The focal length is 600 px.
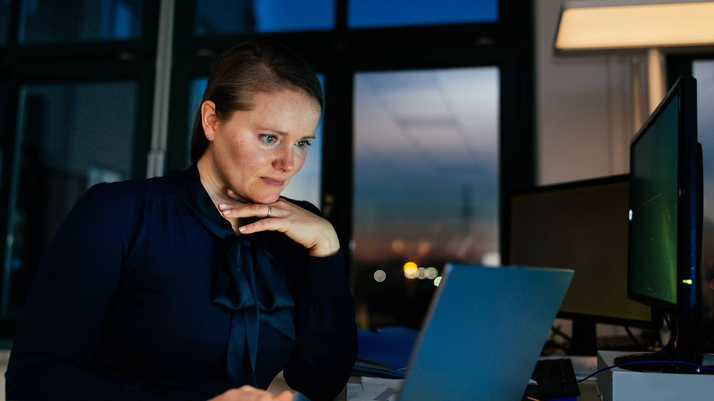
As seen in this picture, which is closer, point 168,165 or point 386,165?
point 168,165

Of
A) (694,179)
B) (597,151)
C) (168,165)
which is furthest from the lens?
(168,165)

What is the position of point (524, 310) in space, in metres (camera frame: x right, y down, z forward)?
(0.21, 0.14, 0.75)

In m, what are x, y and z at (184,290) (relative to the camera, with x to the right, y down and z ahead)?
(-0.29, 0.15, 0.99)

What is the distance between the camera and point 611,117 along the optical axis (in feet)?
7.44

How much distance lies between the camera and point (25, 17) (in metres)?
2.92

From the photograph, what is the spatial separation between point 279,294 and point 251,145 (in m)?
0.27

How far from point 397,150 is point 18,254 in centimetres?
324

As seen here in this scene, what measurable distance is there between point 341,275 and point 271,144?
30cm

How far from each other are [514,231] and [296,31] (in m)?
1.44

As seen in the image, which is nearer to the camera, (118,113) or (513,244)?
(513,244)

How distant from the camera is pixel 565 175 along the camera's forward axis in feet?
7.45

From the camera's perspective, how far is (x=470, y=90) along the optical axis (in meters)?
4.00

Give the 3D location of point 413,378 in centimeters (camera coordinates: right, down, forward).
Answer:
(6, 19, 64)

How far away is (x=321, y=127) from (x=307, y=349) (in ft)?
5.30

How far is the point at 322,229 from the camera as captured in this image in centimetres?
113

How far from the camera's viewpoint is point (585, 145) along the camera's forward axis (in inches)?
89.4

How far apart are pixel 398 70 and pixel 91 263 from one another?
1948 mm

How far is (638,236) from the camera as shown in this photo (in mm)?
1171

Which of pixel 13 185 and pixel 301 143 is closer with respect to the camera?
pixel 301 143

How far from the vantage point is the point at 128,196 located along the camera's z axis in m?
1.02

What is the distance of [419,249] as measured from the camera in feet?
15.5

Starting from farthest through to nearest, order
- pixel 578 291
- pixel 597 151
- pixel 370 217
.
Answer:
pixel 370 217, pixel 597 151, pixel 578 291
